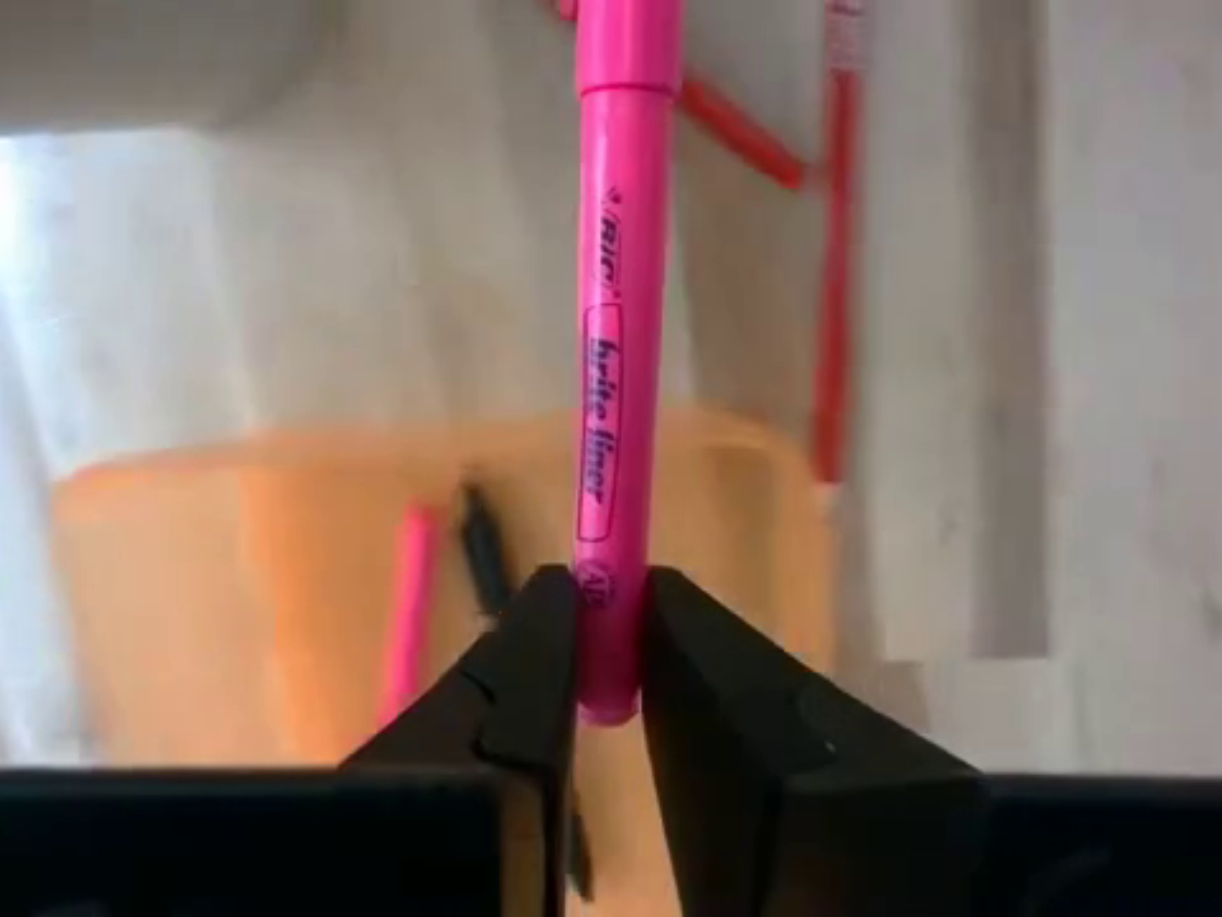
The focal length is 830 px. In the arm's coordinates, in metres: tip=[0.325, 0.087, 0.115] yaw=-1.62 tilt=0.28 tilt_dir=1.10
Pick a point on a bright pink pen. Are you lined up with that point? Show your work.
Bright pink pen: pixel (614, 332)
Going straight down, the gripper lands at: (701, 431)
Error right in the picture ≈ 0.001 m
Error up in the picture ≈ 0.037 m
Picture right, in the arm's axes = (cos(yaw), sin(yaw)) = (cos(-1.62), sin(-1.62)) = (-0.049, -0.999)
Picture up, in the arm's axes = (-sin(yaw), cos(yaw)) = (0.999, -0.049)
Move = error right × picture right + error up × picture up = 0.001 × (-0.049, -0.999) + 0.037 × (0.999, -0.049) = (0.037, -0.003) m
Goal = tip + move = (0.325, 0.087) + (0.037, -0.003) = (0.362, 0.084) m
Distance to move = √(0.037² + (-0.003)²) = 0.037 m
Lined up (within 0.02 m)? 0.037 ≥ 0.02, so no
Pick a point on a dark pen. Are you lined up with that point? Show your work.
Dark pen: pixel (484, 551)
Going straight down, the gripper lands at: (701, 431)
Error right in the picture ≈ -0.062 m
Error up in the picture ≈ -0.039 m
Picture right, in the arm's axes = (cos(yaw), sin(yaw)) = (cos(-1.62), sin(-1.62)) = (-0.049, -0.999)
Picture up, in the arm's axes = (-sin(yaw), cos(yaw)) = (0.999, -0.049)
Move = error right × picture right + error up × picture up = -0.062 × (-0.049, -0.999) + (-0.039) × (0.999, -0.049) = (-0.036, 0.064) m
Goal = tip + move = (0.325, 0.087) + (-0.036, 0.064) = (0.289, 0.151) m
Distance to move = √((-0.036)² + 0.064²) = 0.073 m
Lined up (within 0.02 m)? 0.073 ≥ 0.02, so no
